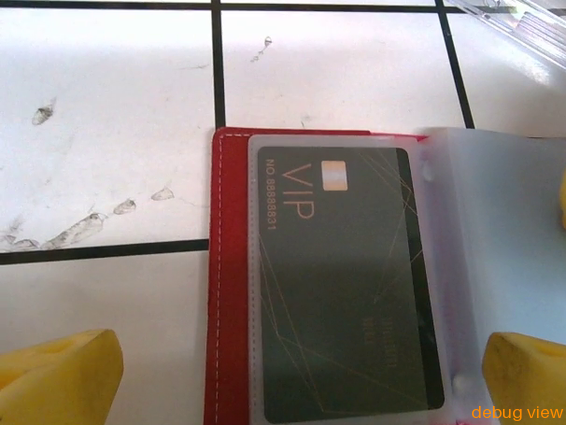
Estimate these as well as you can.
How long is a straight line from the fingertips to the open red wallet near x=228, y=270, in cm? 3.8 cm.
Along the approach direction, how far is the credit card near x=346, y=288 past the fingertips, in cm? 2.5 cm.
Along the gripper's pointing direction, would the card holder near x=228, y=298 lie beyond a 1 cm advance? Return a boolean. True
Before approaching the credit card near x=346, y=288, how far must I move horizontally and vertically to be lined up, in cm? 1.4 cm to the right, 0.0 cm up.
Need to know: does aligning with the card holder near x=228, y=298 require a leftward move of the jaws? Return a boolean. True
